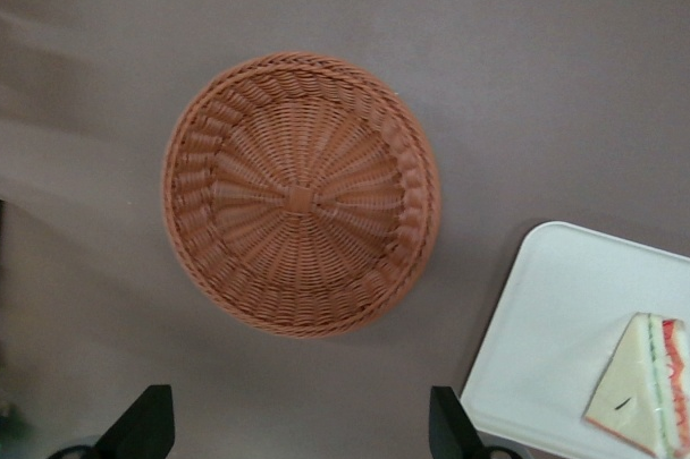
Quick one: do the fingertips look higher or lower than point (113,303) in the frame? lower
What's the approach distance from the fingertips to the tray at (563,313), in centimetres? 31.5 centimetres
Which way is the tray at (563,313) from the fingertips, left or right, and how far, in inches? 10.4 inches to the right
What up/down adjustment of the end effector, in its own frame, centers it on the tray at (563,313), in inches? 2.8 inches down
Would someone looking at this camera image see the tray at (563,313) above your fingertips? yes
